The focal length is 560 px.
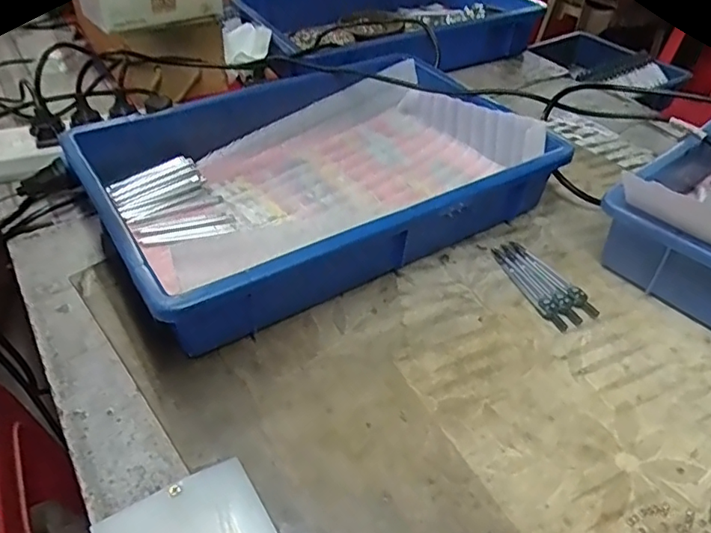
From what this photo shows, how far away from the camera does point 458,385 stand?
431 millimetres

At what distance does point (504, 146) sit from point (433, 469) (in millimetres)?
360

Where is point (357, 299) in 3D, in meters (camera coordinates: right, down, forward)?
(0.002, 0.029, 0.493)

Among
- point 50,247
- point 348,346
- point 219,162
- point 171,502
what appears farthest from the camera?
point 219,162

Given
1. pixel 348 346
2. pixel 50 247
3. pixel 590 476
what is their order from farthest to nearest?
pixel 50 247 → pixel 348 346 → pixel 590 476

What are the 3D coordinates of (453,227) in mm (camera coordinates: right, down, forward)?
(92, -37, 523)

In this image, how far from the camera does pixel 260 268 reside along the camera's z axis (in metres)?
0.407

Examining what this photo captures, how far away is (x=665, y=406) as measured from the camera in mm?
423

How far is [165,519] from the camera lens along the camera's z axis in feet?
1.097

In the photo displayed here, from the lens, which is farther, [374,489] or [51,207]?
[51,207]

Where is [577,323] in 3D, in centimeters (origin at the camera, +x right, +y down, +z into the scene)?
(19.0, 4.8, 47.9)

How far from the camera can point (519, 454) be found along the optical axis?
0.390 meters

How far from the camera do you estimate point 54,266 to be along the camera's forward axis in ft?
1.603

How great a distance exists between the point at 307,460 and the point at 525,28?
72.6cm

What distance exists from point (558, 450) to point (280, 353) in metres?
0.218

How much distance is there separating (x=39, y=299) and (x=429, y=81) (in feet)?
1.614

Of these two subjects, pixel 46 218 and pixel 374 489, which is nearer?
pixel 374 489

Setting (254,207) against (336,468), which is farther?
(254,207)

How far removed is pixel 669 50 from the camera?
1.725m

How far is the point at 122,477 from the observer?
36.1cm

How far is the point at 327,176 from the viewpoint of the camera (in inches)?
23.45

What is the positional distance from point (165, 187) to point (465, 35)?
0.458m

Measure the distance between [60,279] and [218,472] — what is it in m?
0.233
